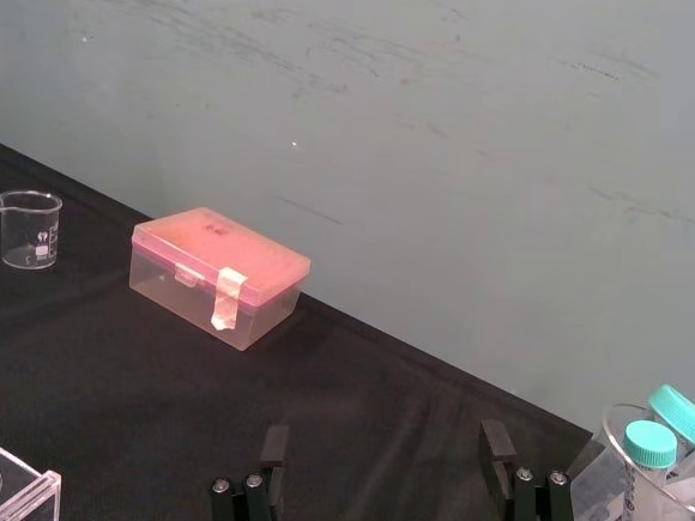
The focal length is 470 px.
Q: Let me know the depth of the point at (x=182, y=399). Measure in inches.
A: 11.6 inches
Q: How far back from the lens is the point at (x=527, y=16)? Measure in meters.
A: 0.557 meters
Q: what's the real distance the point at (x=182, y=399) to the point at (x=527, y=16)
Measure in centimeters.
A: 55.7 centimeters
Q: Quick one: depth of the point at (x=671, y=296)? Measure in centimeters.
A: 59.1 centimeters
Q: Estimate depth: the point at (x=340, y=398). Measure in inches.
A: 13.4 inches
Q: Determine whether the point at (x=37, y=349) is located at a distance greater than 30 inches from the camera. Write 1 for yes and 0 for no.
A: 0
